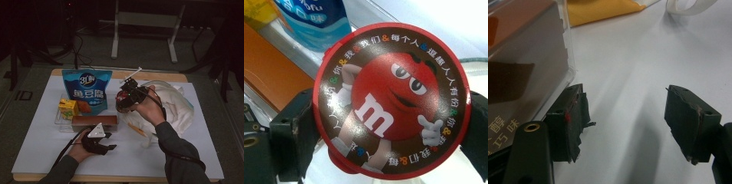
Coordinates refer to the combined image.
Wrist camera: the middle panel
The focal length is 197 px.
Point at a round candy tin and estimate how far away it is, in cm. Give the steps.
Pixel: (392, 100)
Endpoints: (313, 100), (469, 100)
Span in the image = 469 - 313 = 156 px
Actual span: about 6.5 cm
Depth = focal length * actual span / span in the image = 197 * 6.5 / 156 = 8.2 cm
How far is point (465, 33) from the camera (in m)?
0.285
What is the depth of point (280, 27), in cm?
28.0
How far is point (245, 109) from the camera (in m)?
0.198
